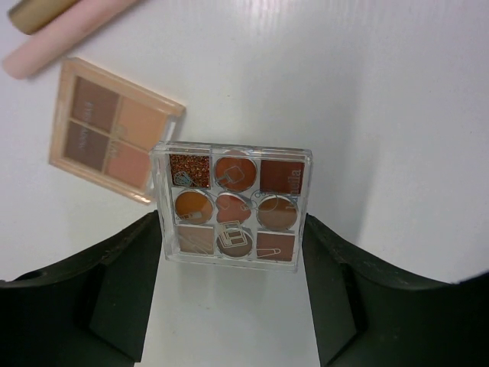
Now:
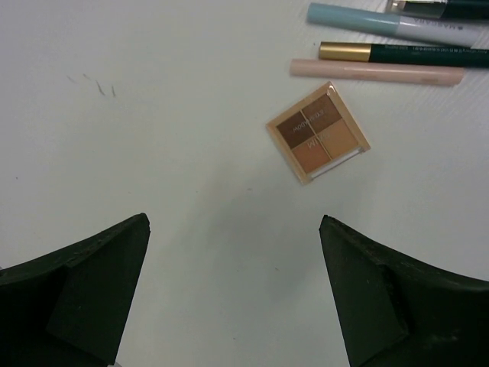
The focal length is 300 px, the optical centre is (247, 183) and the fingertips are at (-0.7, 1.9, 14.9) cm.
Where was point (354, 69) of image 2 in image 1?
[74, 19]
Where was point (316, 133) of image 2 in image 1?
[108, 134]
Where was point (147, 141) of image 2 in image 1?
out of view
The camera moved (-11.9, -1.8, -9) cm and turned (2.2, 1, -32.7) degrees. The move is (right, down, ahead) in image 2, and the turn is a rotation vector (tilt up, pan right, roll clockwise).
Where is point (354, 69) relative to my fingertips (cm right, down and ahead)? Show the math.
Match in image 1: (74, 19)
Lens distortion: small
Without the rotation = (74, 19) rotated by (-2.2, -1, 32.7) degrees = (183, -35)
Parallax in x = 183 − 354 = -171 px
Pixels from centre = 183 − 247 = -64 px
Depth = (focal length × move right − pixels from centre × move ahead) ÷ parallax = (300 × (-11.9) − (-64) × (-9)) ÷ (-171) = (-3570 − 576) ÷ (-171) = -4146 ÷ (-171) = 24.2 cm
Right of the camera ≈ 8.8 cm
Down from the camera ≈ -9.4 cm
From the fingertips = (right, down, depth) − fingertips = (8.8, -9.4, 24.2) − (-0.7, 1.9, 14.9) = (9.5, -11.3, 9.3) cm
Is that point where the fingertips would close? no
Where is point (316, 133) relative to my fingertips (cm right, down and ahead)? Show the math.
Match in image 1: (108, 134)
Lens distortion: small
Without the rotation = (108, 134) rotated by (-2.2, -1, 32.7) degrees = (149, 76)
Parallax in x = 149 − 316 = -167 px
Pixels from centre = 149 − 247 = -98 px
Depth = (focal length × move right − pixels from centre × move ahead) ÷ parallax = (300 × (-11.9) − (-98) × (-9)) ÷ (-167) = (-3570 − 882) ÷ (-167) = -4452 ÷ (-167) = 26.7 cm
Right of the camera = (x − centre x) × depth ÷ focal length = (316 − 247) × 26.7 ÷ 300 = 6.1 cm
Down from the camera = (y − centre y) × depth ÷ focal length = (133 − 183) × 26.7 ÷ 300 = -4.5 cm
From the fingertips = (right, down, depth) − fingertips = (6.1, -4.5, 26.7) − (-0.7, 1.9, 14.9) = (6.8, -6.4, 11.8) cm
Is that point where the fingertips would close? no
